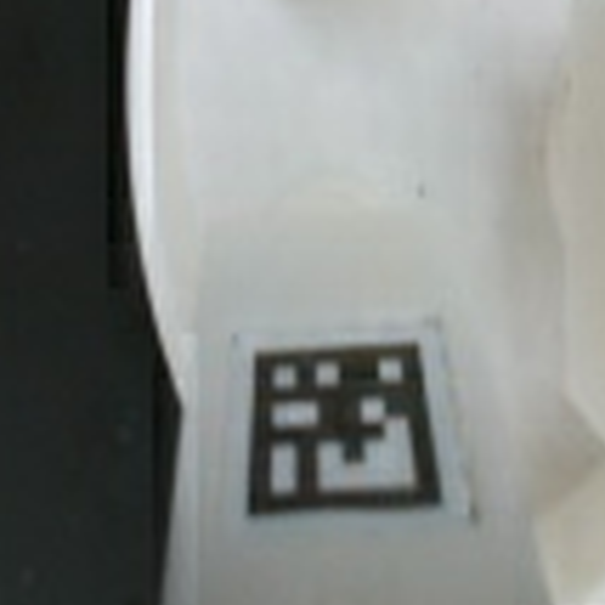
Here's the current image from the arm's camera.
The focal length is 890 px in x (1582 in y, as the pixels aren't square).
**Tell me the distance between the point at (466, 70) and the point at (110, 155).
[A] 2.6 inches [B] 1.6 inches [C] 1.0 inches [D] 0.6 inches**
A

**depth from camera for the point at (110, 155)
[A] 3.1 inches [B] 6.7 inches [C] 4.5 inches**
B

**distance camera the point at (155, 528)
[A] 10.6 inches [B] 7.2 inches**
B

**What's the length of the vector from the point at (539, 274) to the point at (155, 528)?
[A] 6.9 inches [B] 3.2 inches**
B

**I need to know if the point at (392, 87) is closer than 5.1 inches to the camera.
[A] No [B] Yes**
A

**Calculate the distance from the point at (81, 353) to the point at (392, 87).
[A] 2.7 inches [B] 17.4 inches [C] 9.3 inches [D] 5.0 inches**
A

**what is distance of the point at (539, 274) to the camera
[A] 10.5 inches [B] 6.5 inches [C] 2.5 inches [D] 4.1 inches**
B

